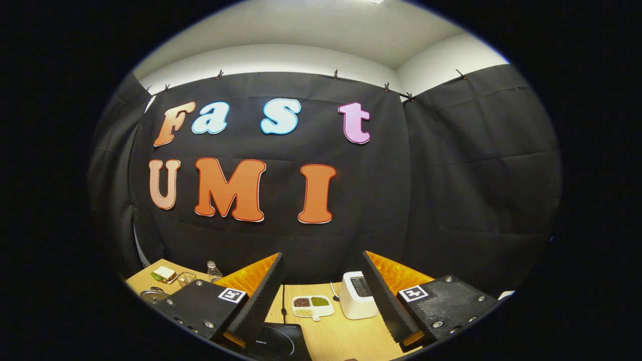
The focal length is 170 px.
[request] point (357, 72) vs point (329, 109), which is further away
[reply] point (357, 72)
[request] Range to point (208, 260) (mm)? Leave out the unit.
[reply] 584
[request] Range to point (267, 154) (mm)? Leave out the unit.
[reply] 606
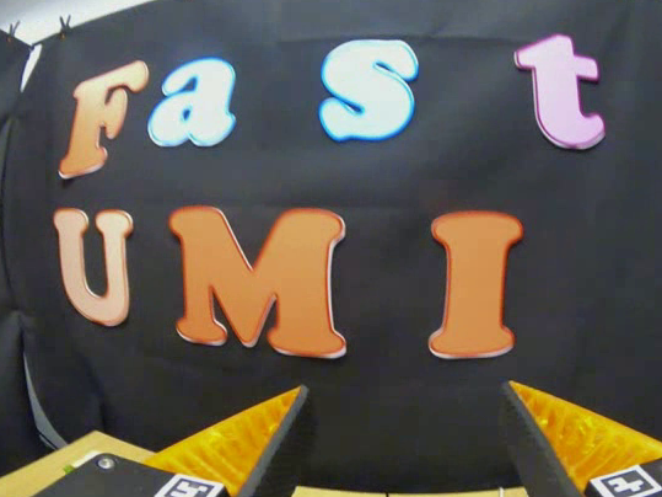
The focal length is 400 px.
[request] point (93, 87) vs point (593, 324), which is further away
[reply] point (93, 87)
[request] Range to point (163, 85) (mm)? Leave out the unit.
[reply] 714
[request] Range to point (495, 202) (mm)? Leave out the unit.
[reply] 558
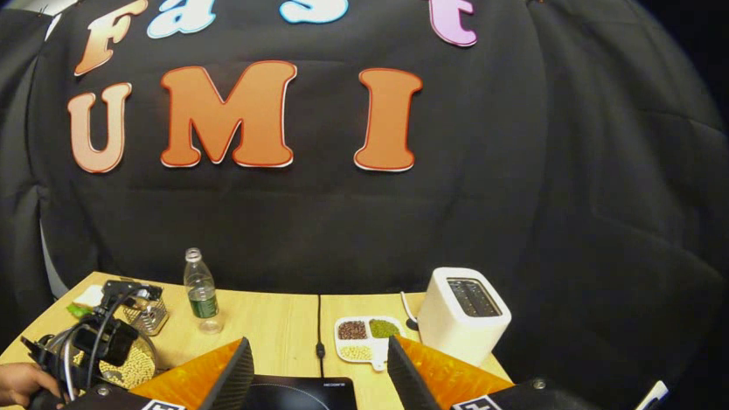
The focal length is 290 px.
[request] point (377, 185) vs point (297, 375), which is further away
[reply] point (377, 185)
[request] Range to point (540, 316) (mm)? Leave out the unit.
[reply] 714
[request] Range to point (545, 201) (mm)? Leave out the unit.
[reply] 762
